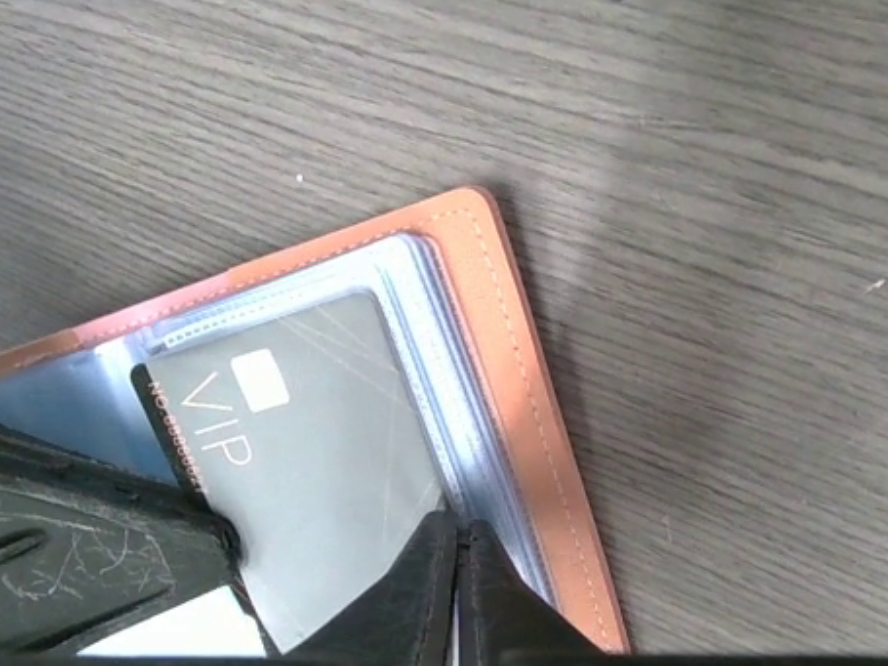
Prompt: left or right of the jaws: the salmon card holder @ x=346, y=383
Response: That's left.

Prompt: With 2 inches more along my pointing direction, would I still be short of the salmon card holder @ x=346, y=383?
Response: no

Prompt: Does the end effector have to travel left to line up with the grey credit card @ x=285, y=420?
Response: yes

